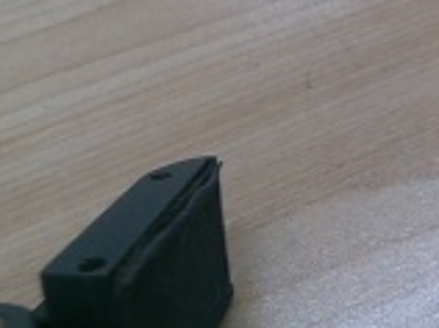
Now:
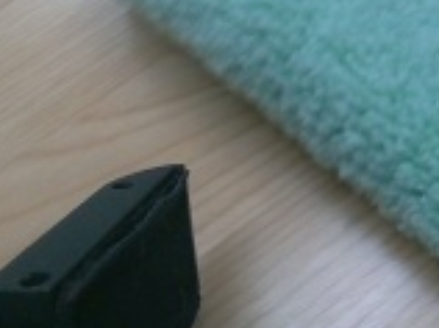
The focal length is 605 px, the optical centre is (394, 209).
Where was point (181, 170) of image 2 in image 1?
on the gripper
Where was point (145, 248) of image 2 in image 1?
on the gripper
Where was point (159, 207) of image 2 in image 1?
on the gripper
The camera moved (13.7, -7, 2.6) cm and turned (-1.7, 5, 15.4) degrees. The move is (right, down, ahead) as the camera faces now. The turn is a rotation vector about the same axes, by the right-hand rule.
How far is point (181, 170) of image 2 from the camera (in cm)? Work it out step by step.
Match in image 1: it moves with the camera, so can't triangulate
Depth ~ 9.3 cm
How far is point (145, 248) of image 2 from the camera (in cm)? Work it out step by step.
Match in image 1: it moves with the camera, so can't triangulate
Depth ~ 7.9 cm
